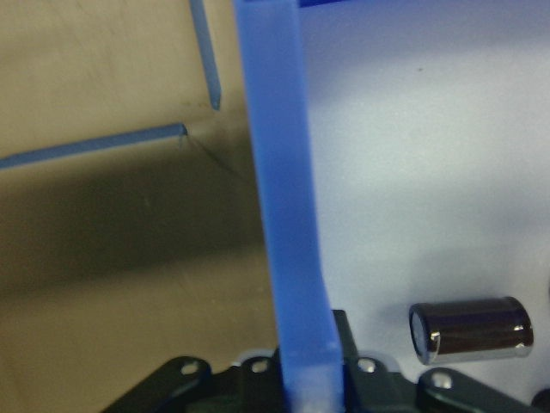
<question>ok so the spot at pixel (x=430, y=381) and the spot at pixel (x=1, y=329), which one is further away from the camera in this shot
Use a full sentence.</question>
<answer>Of the two, the spot at pixel (x=430, y=381) and the spot at pixel (x=1, y=329), the farther is the spot at pixel (x=1, y=329).</answer>
<question>Let me know the depth of the spot at pixel (x=161, y=382). Use a full sentence.</question>
<answer>The distance between the camera and the spot at pixel (x=161, y=382) comes out to 105 millimeters.</answer>
<question>How far apart, point to point, are the spot at pixel (x=430, y=381) and the spot at pixel (x=423, y=386)? Use a full sentence.</question>
<answer>The Euclidean distance from the spot at pixel (x=430, y=381) to the spot at pixel (x=423, y=386) measures 3 millimeters.</answer>
<question>I'd like the distance from the camera to the spot at pixel (x=423, y=386). Use a full sentence.</question>
<answer>The range from the camera to the spot at pixel (x=423, y=386) is 102 millimeters.</answer>
